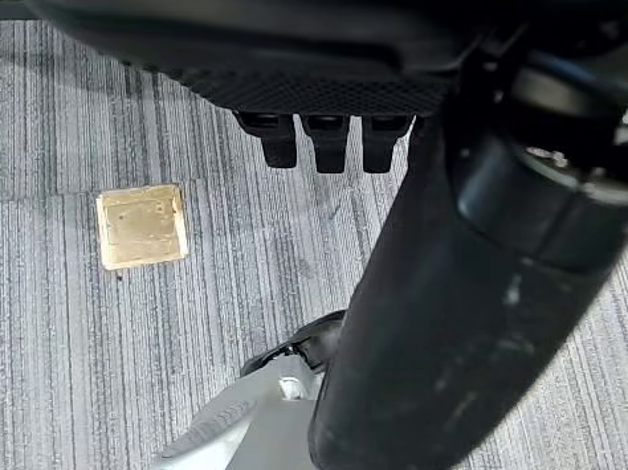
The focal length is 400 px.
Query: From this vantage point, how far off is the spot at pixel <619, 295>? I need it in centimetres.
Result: Approximately 63.2 centimetres.
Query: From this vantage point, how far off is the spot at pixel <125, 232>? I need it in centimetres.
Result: Approximately 63.4 centimetres.
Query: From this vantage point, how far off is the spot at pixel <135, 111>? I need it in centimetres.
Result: Approximately 66.5 centimetres.
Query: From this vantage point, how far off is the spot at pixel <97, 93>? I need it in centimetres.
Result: Approximately 66.8 centimetres.
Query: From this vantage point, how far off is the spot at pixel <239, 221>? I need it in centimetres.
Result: Approximately 64.2 centimetres.
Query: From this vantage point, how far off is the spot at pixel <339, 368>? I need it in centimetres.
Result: Approximately 7.7 centimetres.
